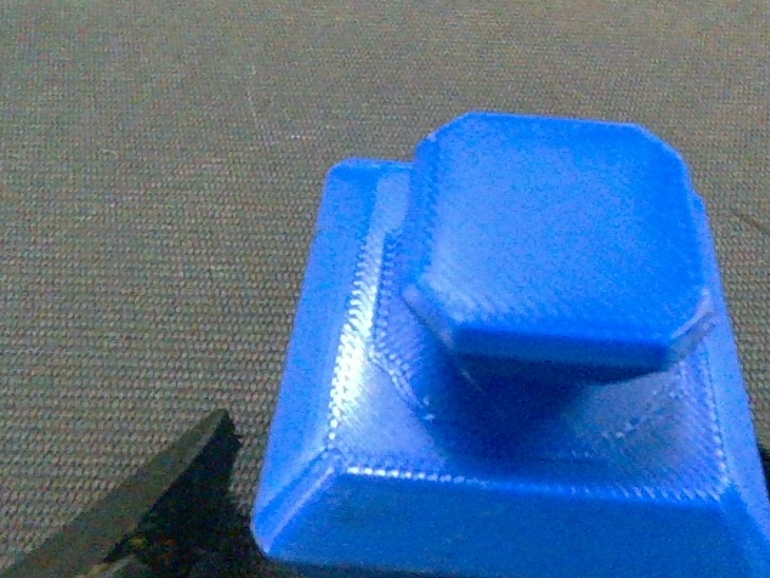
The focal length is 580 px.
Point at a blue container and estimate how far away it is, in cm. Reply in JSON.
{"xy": [513, 431], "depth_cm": 6.1}
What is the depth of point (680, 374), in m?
0.07
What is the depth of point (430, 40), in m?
0.20
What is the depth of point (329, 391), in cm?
6.5
